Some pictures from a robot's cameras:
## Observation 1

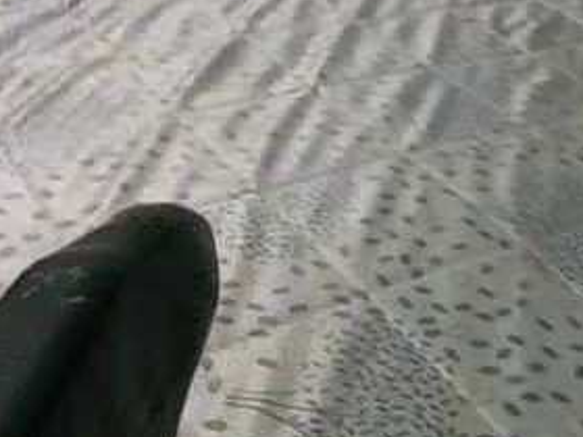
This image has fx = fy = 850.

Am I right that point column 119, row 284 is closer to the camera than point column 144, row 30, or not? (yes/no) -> yes
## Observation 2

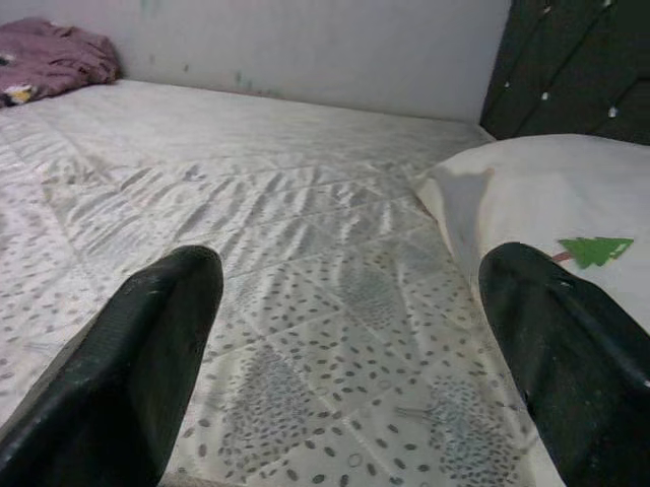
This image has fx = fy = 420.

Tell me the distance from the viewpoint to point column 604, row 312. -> It's about 6.8 cm away.
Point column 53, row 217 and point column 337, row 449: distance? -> The distance is about 47.2 cm.
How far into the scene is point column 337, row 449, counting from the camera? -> Somewhere near 28.4 cm.
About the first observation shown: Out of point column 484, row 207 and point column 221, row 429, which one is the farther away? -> The farther one is point column 484, row 207.
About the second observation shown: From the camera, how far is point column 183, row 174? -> It's roughly 70.9 cm from the lens.
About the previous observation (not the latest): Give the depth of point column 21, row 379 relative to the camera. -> Somewhere near 6.8 cm.
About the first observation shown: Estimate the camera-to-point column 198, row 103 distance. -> Estimated at 54.3 cm.
